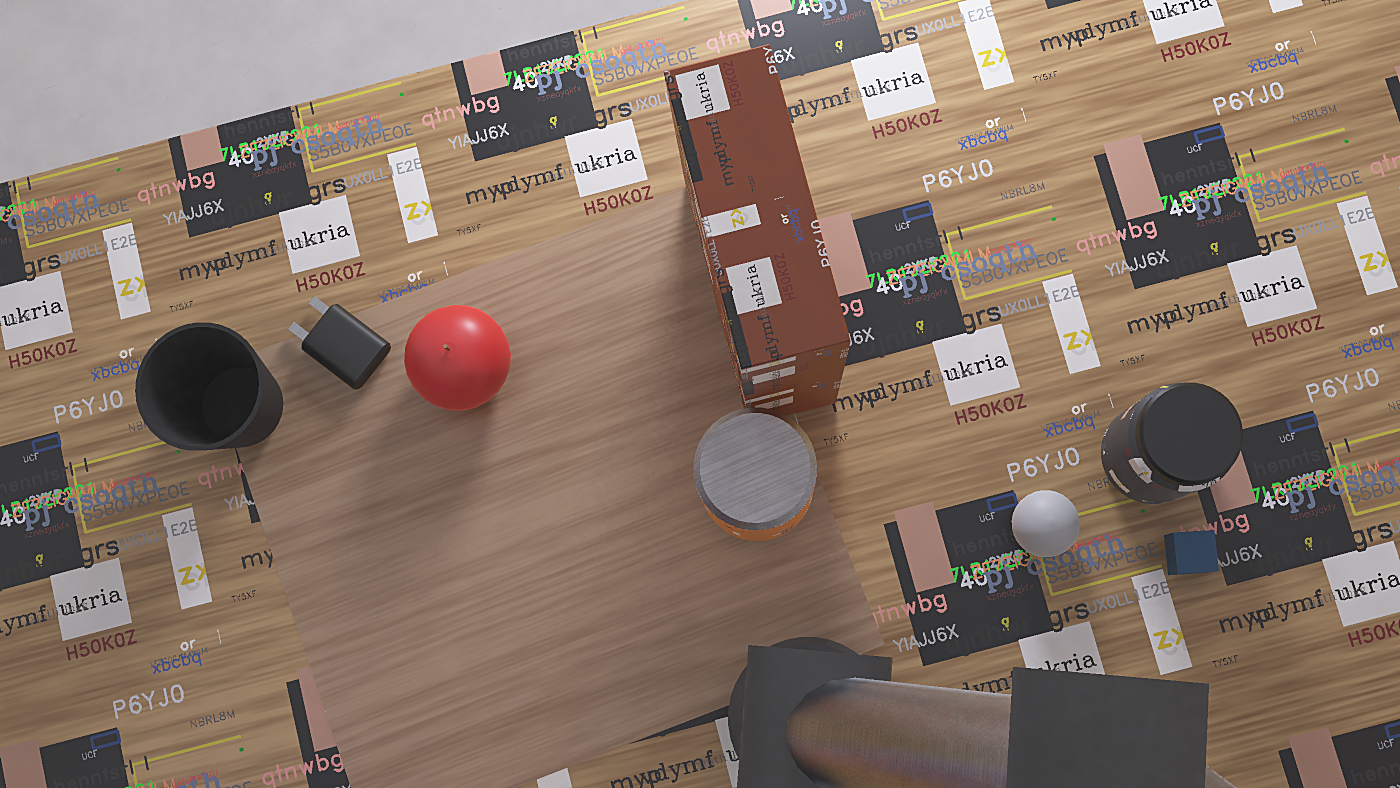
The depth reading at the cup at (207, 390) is 1.131 m.
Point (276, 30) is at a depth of 1.875 m.
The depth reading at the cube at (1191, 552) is 1.064 m.
